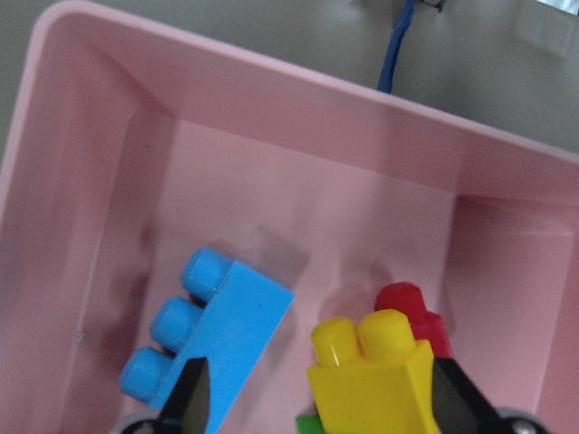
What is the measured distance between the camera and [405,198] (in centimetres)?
30.3

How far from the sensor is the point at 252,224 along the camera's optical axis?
29.0cm

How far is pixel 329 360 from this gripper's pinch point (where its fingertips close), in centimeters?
9.1

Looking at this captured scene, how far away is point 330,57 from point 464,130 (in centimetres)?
14.5

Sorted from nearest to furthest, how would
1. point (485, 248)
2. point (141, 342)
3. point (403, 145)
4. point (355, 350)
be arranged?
point (403, 145) → point (355, 350) → point (141, 342) → point (485, 248)

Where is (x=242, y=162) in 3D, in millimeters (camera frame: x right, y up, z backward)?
(-34, 39, -288)

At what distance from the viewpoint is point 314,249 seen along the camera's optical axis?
29.6 cm

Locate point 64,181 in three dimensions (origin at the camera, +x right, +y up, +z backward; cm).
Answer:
(-11.0, 1.8, -20.3)

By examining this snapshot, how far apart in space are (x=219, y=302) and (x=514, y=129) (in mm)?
250

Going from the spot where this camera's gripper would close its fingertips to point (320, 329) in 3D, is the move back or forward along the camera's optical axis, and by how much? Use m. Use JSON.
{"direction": "forward", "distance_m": 0.093}

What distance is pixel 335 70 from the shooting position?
29.8cm

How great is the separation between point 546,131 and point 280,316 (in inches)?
9.66

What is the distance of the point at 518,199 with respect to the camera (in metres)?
0.297

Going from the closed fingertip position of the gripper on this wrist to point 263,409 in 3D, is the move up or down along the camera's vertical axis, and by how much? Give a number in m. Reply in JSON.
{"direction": "down", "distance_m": 0.076}

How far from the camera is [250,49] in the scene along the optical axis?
29.0 cm

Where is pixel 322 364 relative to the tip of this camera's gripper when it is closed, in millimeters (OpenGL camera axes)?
(6, -30, -91)

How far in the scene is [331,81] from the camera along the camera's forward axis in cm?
17.0

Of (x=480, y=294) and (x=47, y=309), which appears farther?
(x=480, y=294)

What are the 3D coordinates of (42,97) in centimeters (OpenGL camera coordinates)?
(-9.7, 4.7, -16.3)

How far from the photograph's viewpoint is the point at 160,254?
280 millimetres

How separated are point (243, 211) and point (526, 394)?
0.253m

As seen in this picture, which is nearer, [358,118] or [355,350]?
[358,118]

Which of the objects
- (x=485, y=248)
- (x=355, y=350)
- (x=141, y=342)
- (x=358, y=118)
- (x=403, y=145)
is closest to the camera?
(x=358, y=118)

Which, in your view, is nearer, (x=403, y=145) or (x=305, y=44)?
(x=403, y=145)

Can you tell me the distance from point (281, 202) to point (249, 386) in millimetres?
130

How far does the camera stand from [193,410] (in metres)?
0.132

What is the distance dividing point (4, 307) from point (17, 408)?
70 millimetres
